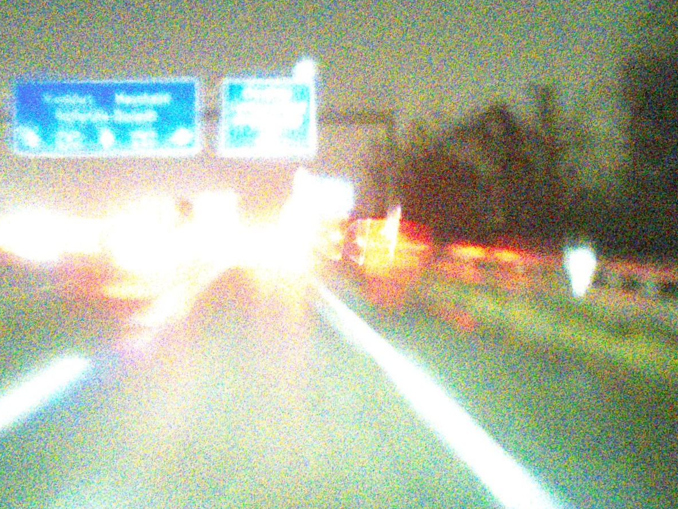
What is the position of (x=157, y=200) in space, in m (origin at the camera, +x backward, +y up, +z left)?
(-45.76, 2.57, 9.11)

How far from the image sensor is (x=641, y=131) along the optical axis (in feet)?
67.7

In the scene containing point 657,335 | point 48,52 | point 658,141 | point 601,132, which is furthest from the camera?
point 48,52

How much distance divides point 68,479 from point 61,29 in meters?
42.1

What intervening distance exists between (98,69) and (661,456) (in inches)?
1654

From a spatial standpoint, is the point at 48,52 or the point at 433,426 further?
the point at 48,52

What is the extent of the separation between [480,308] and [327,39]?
94.0ft

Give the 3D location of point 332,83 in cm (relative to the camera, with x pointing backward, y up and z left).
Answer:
(-4592, 815, 31)

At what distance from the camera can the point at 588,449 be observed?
691 centimetres

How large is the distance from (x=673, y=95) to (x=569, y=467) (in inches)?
576

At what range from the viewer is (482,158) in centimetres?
3872

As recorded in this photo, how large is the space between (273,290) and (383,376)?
36.2 metres

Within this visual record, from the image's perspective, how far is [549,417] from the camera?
312 inches

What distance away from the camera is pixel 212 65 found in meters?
45.3

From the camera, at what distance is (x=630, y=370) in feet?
38.2

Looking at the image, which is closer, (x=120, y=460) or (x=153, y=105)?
(x=120, y=460)

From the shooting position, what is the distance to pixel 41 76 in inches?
1766

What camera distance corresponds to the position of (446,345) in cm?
1305

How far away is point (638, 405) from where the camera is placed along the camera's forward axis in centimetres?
853

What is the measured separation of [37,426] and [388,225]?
39966 mm

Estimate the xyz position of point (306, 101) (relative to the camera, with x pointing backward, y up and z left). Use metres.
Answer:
(-45.91, 7.30, 1.63)

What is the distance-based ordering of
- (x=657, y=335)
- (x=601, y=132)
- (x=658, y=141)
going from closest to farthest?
(x=657, y=335) → (x=658, y=141) → (x=601, y=132)

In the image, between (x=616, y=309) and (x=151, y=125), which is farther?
(x=151, y=125)
